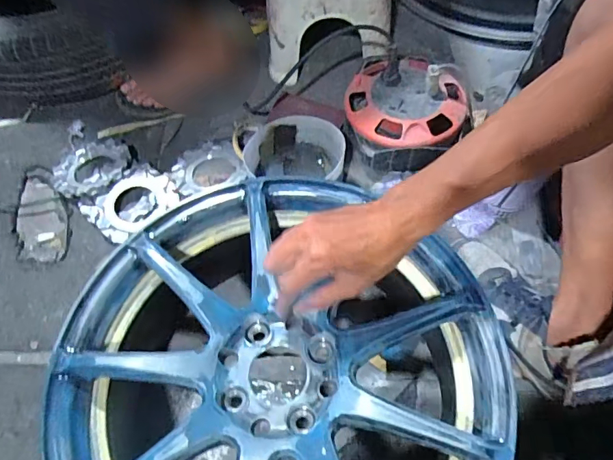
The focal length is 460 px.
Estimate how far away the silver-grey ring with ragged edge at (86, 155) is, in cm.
81.9
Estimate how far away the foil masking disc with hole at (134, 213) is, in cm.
78.1
